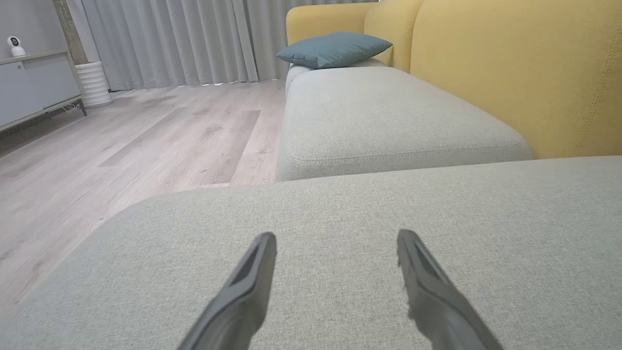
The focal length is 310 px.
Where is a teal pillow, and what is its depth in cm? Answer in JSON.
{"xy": [336, 50], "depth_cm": 156.5}
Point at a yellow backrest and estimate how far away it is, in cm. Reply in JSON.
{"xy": [588, 54], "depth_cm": 55.8}
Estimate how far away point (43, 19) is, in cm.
238.8
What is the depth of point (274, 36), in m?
3.303
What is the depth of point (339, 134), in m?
0.679
